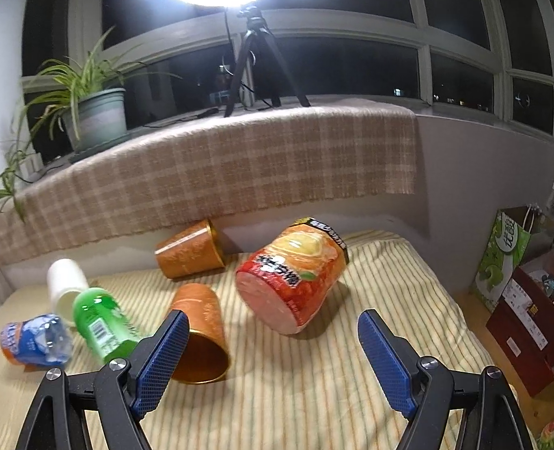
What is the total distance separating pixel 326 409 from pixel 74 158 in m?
0.54

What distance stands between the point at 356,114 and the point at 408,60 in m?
1.07

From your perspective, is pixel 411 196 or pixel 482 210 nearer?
pixel 411 196

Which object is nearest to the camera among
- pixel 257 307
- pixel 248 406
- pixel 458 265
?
pixel 248 406

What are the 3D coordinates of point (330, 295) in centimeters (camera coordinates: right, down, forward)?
(6.0, 7.7, 26.2)

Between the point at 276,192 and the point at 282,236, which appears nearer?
the point at 282,236

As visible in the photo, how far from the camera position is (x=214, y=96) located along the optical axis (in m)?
0.95

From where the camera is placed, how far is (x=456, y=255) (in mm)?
464

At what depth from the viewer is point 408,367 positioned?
0.07m

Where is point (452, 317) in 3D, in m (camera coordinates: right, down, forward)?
(0.193, 0.097, 0.210)

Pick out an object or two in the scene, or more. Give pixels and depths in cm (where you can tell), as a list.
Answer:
- copper cup (201, 336)
- dark red box (538, 324)
- big orange cup (295, 276): 20.1 cm
- striped mattress (299, 430): 14.4 cm
- green bag (502, 259)

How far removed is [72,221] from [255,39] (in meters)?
0.42

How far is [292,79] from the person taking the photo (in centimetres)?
32.8

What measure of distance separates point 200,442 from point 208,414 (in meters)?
0.03

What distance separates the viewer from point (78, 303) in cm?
20.5

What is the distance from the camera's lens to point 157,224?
338mm

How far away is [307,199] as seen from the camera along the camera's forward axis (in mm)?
351

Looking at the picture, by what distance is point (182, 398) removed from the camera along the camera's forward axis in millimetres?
174
